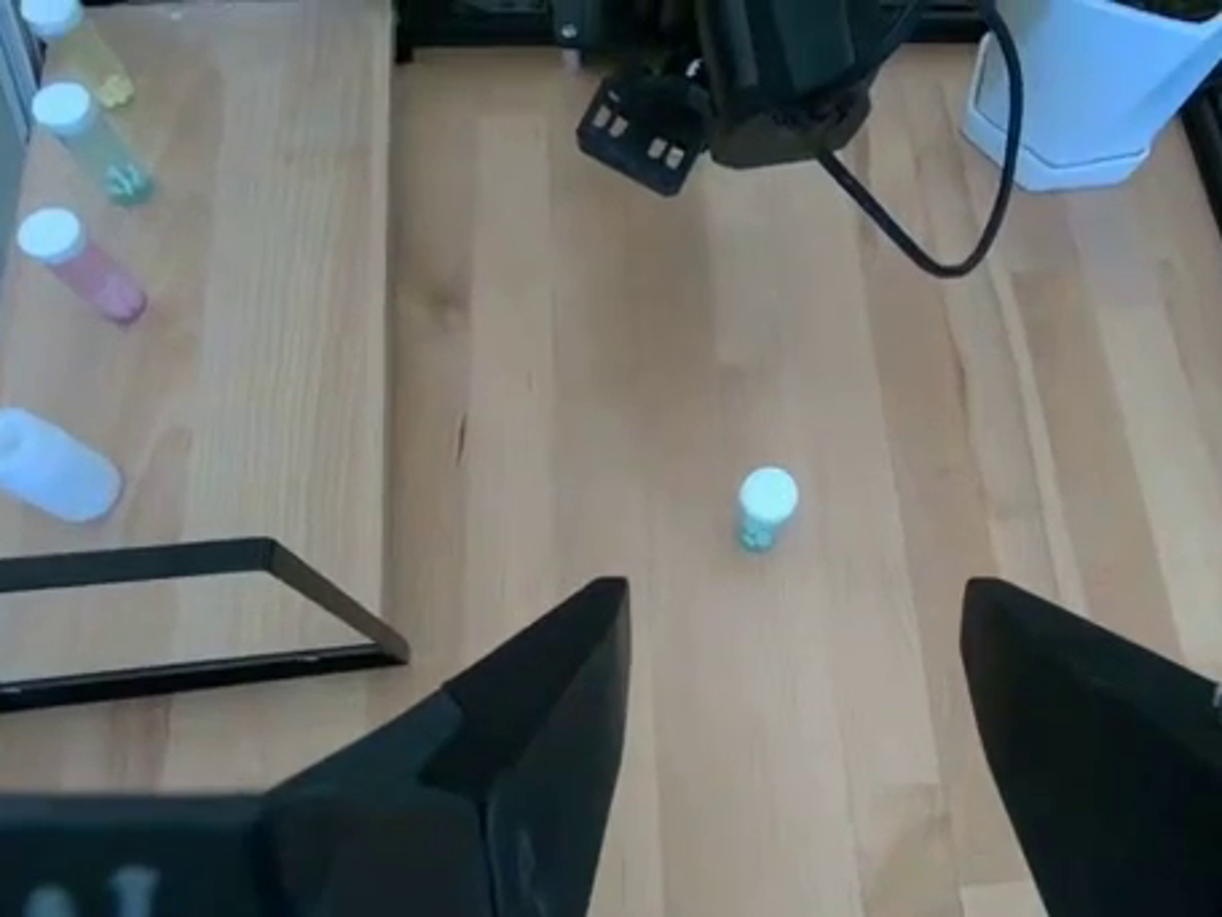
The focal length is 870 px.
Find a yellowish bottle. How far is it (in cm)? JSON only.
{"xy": [68, 44], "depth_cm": 45.4}
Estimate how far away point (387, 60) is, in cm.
52.0
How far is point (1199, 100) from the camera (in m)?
0.590
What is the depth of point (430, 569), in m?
0.453
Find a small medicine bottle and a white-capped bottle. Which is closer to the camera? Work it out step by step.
Small medicine bottle: pixel (68, 111), depth ~ 41.2 cm
White-capped bottle: pixel (25, 457), depth ~ 35.6 cm
Depths: 35.6 < 41.2
Closer: white-capped bottle
